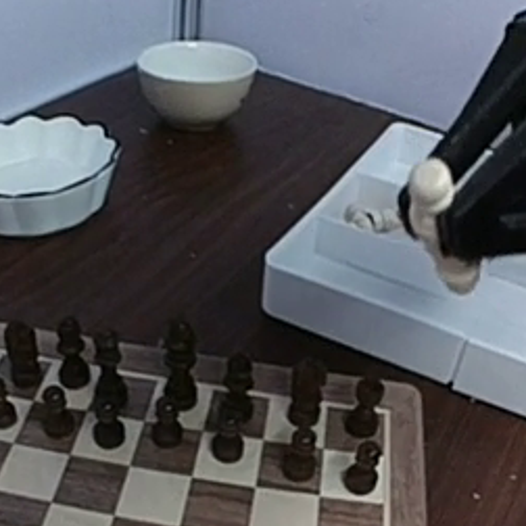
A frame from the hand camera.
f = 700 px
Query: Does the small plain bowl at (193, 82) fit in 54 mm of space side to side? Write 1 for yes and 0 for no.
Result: 0
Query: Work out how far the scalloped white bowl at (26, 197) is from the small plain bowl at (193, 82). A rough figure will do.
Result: 210 mm
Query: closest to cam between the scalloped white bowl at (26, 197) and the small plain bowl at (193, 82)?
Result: the scalloped white bowl
